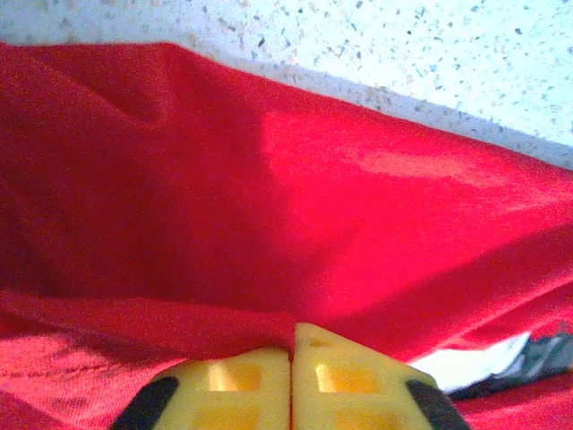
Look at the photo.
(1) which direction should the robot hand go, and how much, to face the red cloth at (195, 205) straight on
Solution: 3.3 cm to the left, 2.1 cm up.
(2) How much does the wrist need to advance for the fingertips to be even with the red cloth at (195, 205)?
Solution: 3.9 cm.
